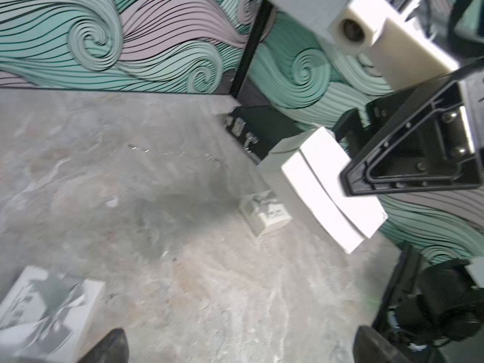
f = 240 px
The fingertips would draw level with the box at pixel 34,330 after a forward move of 8.0cm.
